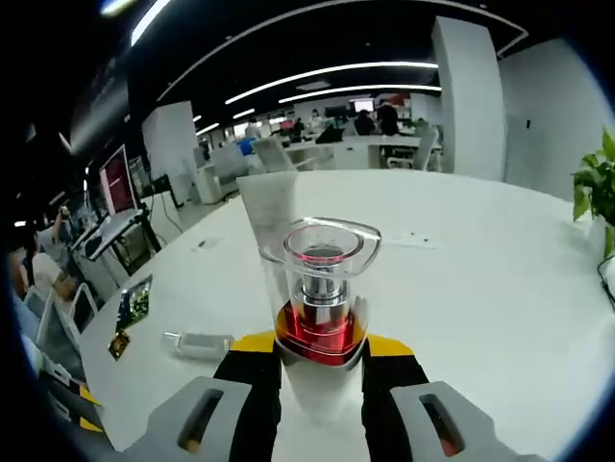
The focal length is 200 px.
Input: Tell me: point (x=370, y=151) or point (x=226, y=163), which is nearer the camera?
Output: point (x=370, y=151)
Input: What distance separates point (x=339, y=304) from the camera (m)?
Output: 0.08
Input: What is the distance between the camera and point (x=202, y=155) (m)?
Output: 3.09
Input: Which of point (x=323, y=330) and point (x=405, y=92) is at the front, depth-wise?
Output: point (x=323, y=330)
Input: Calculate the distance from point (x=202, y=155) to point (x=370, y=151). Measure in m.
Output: 3.01
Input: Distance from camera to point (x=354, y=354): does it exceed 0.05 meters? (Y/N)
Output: Y
